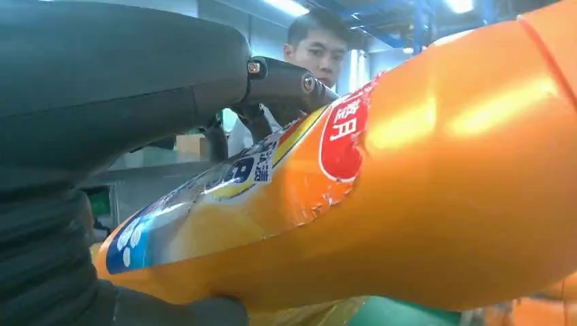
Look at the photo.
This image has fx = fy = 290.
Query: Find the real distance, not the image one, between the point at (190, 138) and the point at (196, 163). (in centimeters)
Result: 29.0 centimeters
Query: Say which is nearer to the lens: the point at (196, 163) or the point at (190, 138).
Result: the point at (196, 163)
